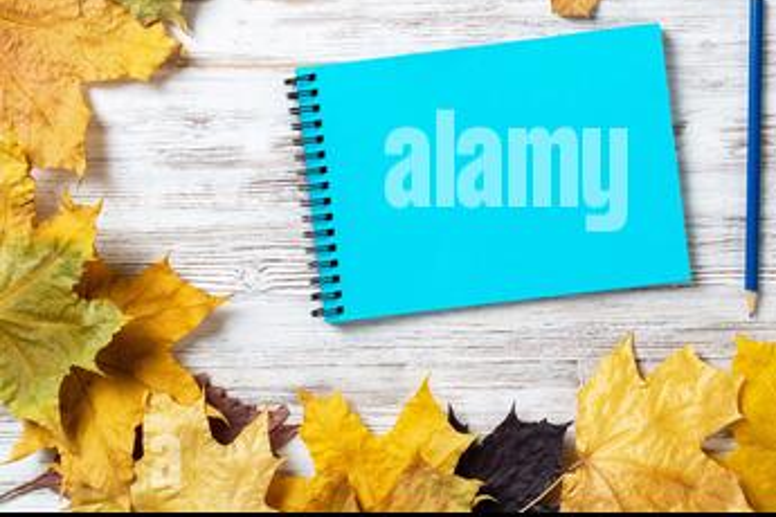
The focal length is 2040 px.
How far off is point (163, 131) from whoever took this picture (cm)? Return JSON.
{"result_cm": 112.5}

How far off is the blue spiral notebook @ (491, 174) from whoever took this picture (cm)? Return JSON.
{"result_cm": 111.9}

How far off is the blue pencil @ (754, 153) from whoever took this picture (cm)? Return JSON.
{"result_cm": 111.8}

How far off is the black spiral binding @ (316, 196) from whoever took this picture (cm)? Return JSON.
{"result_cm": 111.7}

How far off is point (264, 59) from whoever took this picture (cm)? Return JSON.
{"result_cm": 112.2}

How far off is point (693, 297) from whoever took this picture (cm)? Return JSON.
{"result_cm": 112.7}

